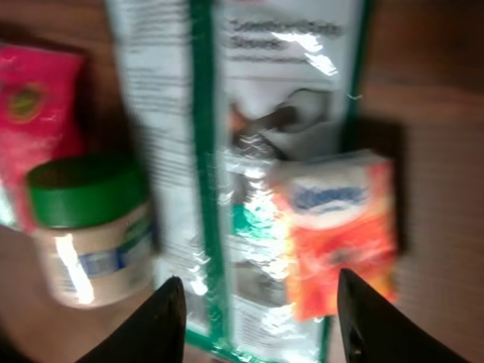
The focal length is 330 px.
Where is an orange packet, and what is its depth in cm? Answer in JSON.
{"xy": [333, 196], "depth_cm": 13.7}
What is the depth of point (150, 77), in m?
0.179
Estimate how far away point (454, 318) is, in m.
0.171
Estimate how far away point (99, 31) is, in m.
0.195
